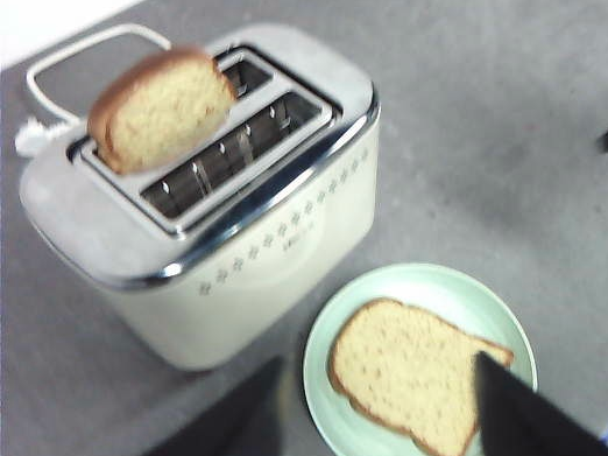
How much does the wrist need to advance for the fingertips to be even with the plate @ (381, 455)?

Around 10in.

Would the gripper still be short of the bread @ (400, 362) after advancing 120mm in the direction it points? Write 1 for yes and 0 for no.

1

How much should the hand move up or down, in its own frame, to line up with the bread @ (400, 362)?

Down: 8in.

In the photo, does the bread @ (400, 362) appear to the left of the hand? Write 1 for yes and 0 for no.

0

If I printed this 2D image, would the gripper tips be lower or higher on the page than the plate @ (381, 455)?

Higher.

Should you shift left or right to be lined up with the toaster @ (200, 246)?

Left.

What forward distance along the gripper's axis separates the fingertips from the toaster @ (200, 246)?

Around 8in.

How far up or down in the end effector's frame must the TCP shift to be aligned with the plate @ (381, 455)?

Down: 10in.

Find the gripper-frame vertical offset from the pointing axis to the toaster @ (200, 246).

Down: 2in.

